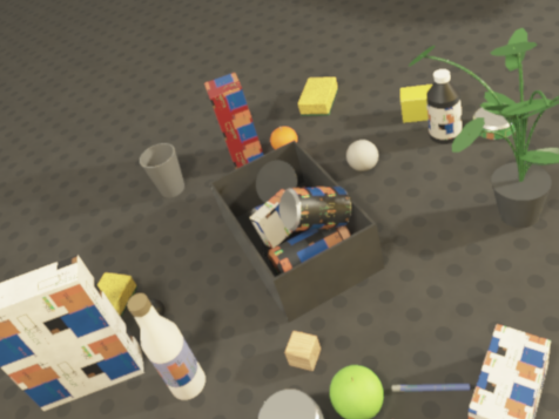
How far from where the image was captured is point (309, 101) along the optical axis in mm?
1438

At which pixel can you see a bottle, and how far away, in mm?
(167,350), 901 mm

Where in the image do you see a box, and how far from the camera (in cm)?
(509,390), 82.3 cm

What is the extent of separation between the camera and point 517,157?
1.00 m

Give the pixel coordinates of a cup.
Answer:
(166, 171)

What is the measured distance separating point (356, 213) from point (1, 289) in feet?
1.96

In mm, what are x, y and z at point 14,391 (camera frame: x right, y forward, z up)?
(-484, 1083, -331)

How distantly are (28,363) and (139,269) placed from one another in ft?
1.05

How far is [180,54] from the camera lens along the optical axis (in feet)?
6.07

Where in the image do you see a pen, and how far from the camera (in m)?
(432,387), 0.912 m

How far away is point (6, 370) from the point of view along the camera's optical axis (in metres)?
0.95

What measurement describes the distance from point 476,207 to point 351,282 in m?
0.29

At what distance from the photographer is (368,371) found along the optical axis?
89.6 centimetres

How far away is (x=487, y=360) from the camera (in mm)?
856

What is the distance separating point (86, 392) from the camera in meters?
1.04

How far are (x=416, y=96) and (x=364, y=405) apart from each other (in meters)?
0.72

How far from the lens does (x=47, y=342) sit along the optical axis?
931 millimetres

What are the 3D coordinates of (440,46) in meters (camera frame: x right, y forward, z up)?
(0.429, 1.545, 0.434)
